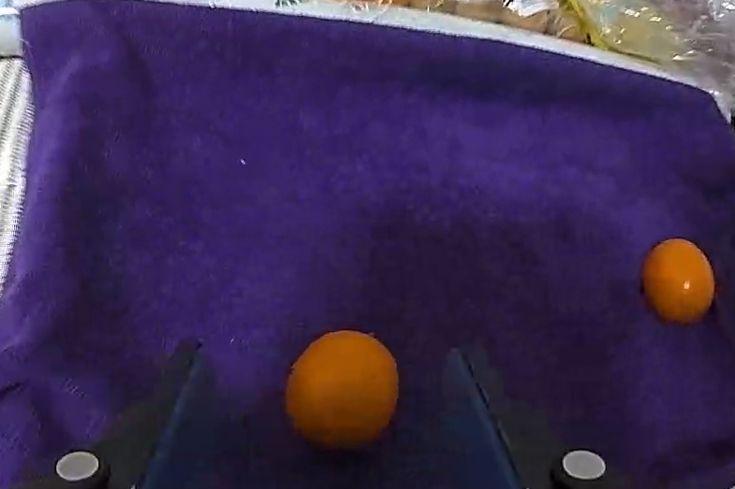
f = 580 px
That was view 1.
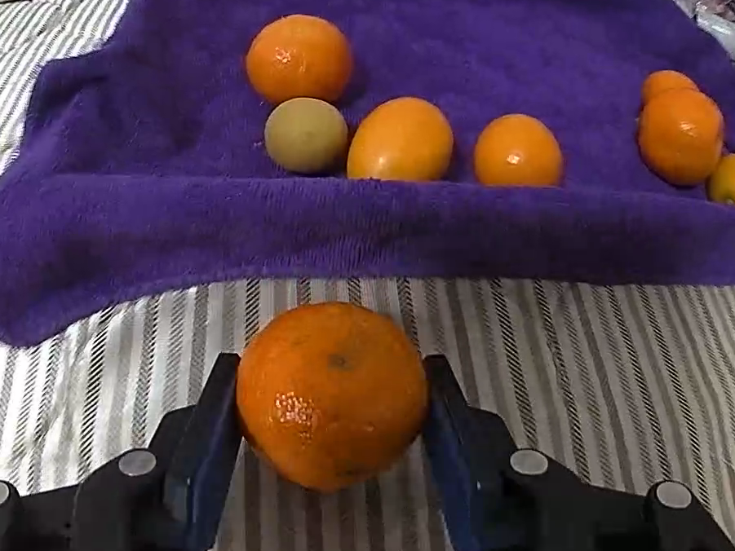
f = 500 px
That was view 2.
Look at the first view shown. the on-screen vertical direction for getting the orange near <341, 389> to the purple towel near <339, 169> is up
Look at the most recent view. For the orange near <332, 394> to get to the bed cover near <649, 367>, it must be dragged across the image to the right.
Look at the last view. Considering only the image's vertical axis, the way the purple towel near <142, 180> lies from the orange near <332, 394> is up.
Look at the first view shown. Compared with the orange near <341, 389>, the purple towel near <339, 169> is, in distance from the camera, farther.
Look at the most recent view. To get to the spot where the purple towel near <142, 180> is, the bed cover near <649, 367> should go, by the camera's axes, 0.16 metres to the left, 0.06 metres up and 0.02 metres back.
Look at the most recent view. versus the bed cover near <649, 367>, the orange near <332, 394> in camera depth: closer
